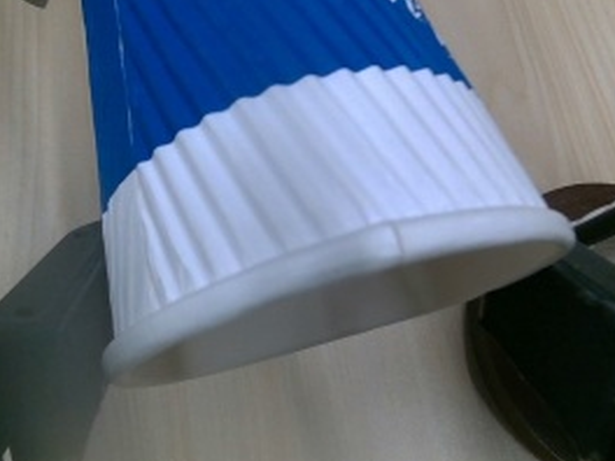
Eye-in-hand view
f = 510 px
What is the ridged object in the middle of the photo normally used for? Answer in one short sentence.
It is normally used for holding a drink.
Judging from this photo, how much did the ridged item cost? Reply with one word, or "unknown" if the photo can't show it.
Unknown
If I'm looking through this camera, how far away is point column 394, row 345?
178mm
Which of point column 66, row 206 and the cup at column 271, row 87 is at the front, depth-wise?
the cup at column 271, row 87
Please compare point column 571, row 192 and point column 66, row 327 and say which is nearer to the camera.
point column 66, row 327
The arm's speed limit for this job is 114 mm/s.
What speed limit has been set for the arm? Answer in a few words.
114 mm/s
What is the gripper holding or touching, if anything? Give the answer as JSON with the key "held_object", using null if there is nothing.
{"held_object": "blue and white paper cup"}
